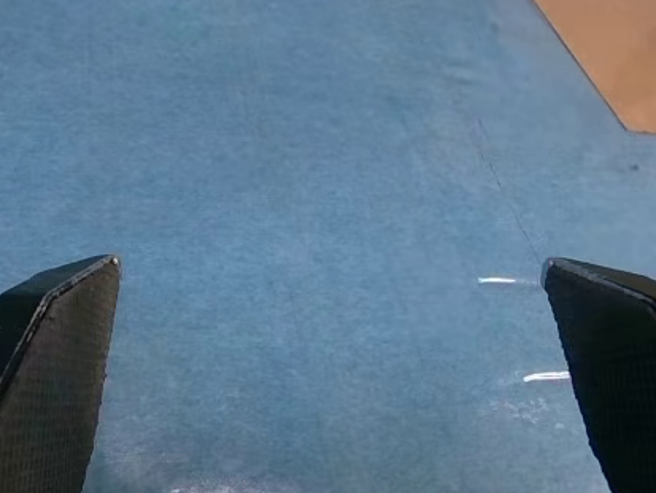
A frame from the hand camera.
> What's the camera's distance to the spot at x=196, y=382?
In this image, the depth of the spot at x=196, y=382 is roughly 13.0 cm.
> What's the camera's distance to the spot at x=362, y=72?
In this image, the depth of the spot at x=362, y=72 is roughly 22.2 cm.
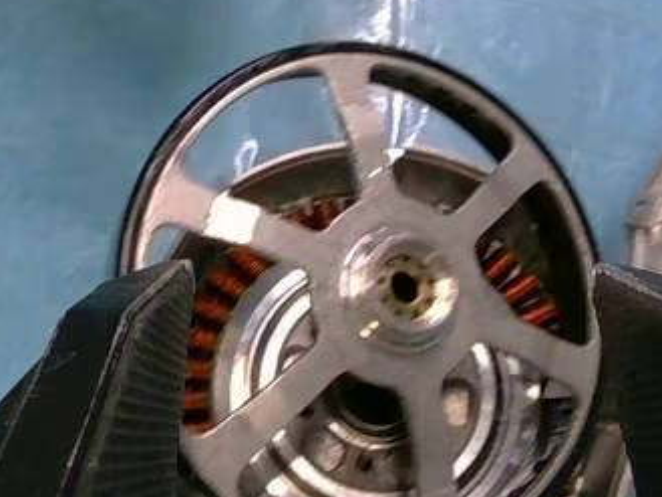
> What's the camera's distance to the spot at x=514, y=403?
In this image, the depth of the spot at x=514, y=403 is roughly 13.9 cm.
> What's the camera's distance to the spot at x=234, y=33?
In this image, the depth of the spot at x=234, y=33 is roughly 21.9 cm.
